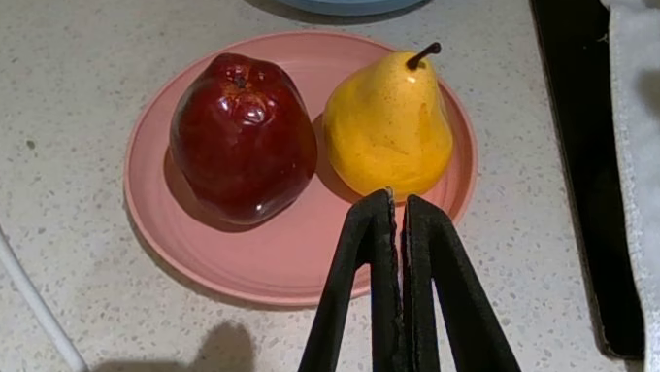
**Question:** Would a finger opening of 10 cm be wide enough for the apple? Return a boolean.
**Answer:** true

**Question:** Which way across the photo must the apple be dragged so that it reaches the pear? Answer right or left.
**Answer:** right

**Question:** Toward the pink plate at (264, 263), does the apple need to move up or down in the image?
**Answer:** down

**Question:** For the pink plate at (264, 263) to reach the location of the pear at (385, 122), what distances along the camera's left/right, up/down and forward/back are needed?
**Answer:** 6.5 cm to the right / 7.2 cm up / 3.2 cm back

